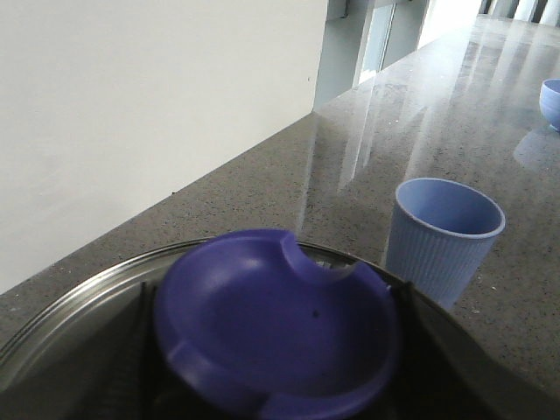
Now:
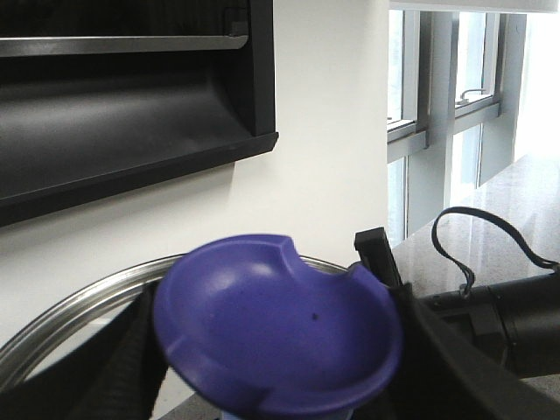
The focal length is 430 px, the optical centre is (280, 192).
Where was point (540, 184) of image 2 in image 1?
[460, 60]
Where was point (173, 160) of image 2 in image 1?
out of view
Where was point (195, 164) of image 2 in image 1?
out of view
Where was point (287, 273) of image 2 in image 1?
moved
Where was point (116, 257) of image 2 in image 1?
out of view
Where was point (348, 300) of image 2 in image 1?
moved
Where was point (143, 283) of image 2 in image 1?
moved
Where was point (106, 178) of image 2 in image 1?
out of view
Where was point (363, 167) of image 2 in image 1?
out of view
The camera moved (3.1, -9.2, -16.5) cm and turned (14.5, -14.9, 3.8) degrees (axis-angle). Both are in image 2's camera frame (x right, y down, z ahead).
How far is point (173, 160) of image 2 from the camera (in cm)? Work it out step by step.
Same point in image 1: out of view, so can't triangulate
Estimated depth ≈ 40.9 cm
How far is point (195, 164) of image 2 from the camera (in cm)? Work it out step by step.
Same point in image 1: out of view, so can't triangulate
Estimated depth ≈ 43.0 cm
